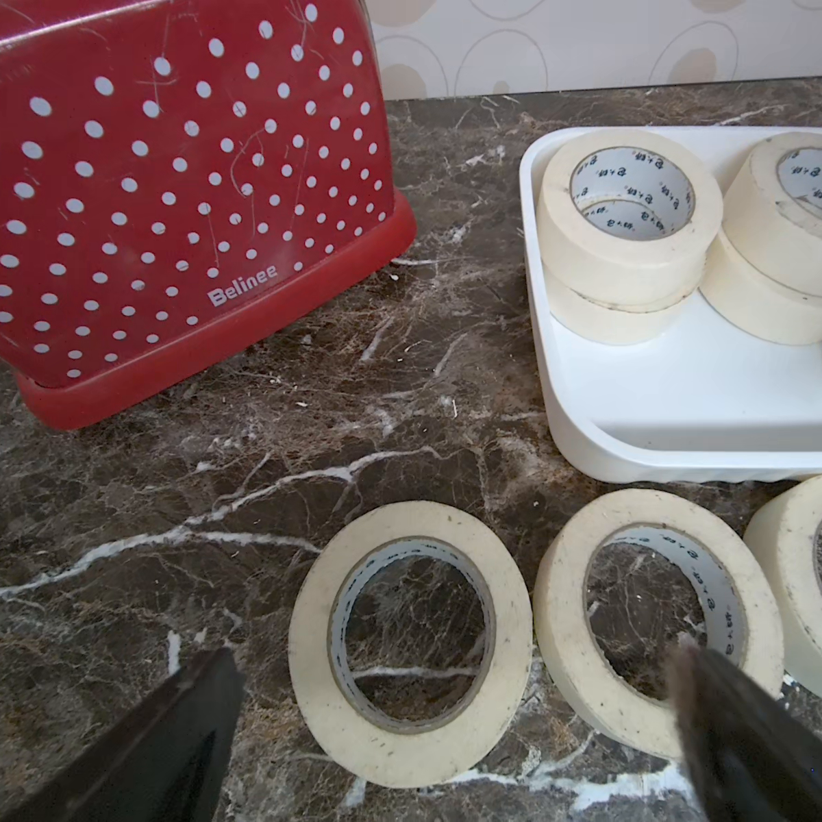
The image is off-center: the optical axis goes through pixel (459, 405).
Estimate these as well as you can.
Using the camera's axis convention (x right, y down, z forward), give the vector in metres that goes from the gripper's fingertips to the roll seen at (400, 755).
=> (-0.024, 0.088, 0.102)
